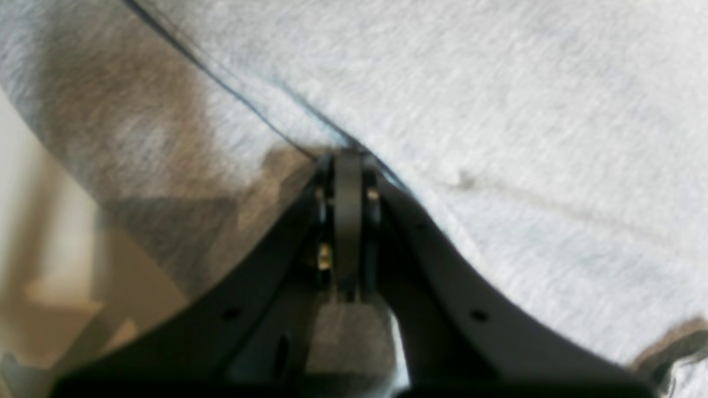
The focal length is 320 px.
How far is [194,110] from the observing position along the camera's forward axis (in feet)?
0.393

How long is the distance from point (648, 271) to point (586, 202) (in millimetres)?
38

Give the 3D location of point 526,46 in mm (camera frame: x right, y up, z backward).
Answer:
(77, 68, -142)

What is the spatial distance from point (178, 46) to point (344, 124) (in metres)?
0.071

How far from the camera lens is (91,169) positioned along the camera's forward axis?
0.112 metres

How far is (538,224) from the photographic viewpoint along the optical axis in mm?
129

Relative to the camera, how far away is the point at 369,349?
0.347 ft

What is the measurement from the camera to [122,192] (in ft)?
0.368

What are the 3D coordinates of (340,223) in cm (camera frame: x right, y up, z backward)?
(-0.4, -0.7, -9.0)

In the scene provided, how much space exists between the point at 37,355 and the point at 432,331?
5.04 inches

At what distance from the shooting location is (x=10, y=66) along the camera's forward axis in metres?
0.114

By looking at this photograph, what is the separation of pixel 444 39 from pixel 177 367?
14.6 centimetres

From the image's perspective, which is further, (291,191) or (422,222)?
(291,191)

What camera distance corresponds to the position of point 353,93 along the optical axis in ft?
0.423

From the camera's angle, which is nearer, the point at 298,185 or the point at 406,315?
the point at 406,315

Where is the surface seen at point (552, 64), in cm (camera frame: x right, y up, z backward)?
(8.8, 6.0, -14.3)

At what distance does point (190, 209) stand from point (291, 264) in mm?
64

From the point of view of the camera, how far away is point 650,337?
127mm

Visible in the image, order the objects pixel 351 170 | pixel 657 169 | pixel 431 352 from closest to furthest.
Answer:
pixel 431 352 < pixel 351 170 < pixel 657 169

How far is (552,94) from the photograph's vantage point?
0.140 meters

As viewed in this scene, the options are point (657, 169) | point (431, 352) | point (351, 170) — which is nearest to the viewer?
point (431, 352)

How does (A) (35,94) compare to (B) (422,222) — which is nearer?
(B) (422,222)

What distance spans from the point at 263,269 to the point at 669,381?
0.537 ft
